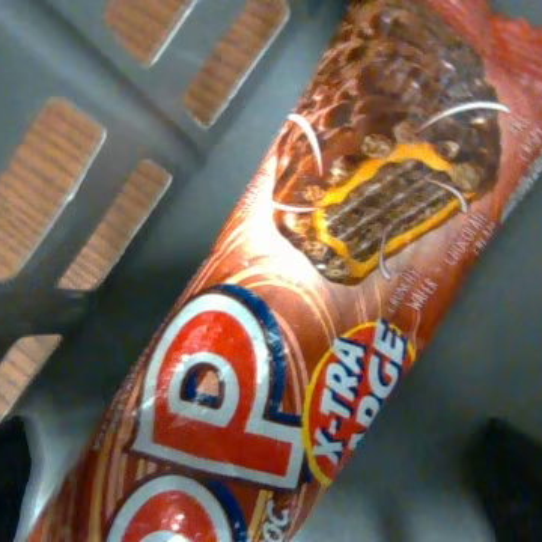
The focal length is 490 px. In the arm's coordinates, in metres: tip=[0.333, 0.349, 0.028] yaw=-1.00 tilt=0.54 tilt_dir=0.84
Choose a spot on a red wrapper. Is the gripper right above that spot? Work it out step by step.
Red wrapper: at (450, 95)
Spot straight below the gripper: (243, 444)
Offset right in the picture ≈ 0.037 m
Offset up in the picture ≈ 0.064 m
Picture right, in the arm's axes = (cos(yaw), sin(yaw)) = (cos(-1.00), sin(-1.00)) = (0.540, -0.841)
Picture up, in the arm's axes = (-sin(yaw), cos(yaw)) = (0.841, 0.540)
Move = offset right × picture right + offset up × picture up = 0.037 × (0.540, -0.841) + 0.064 × (0.841, 0.540) = (0.074, 0.003) m
Target = tip + move = (0.333, 0.349) + (0.074, 0.003) = (0.407, 0.352) m
Distance to move = √(0.074² + 0.003²) = 0.074 m
Lined up (within 0.02 m)? 0.074 ≥ 0.02, so no
